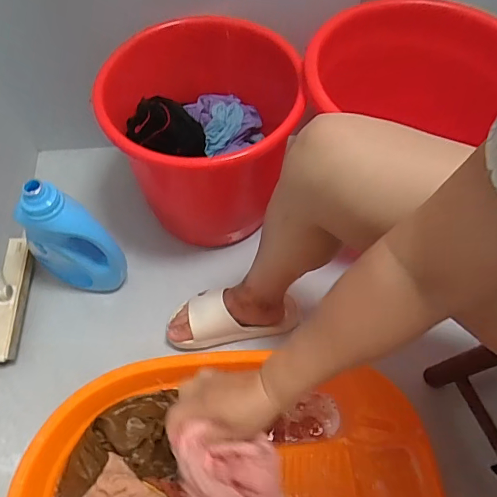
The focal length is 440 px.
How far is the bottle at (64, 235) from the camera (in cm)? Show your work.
Endpoints: (22, 188), (121, 287)
Physical span ≈ 24.4 cm
Apparent span = √((121 - 22)² + (287 - 188)²) = 140 px
Distance = focal length · physical span / apparent span = 440 · 24.4 / 140 = 76.7 cm
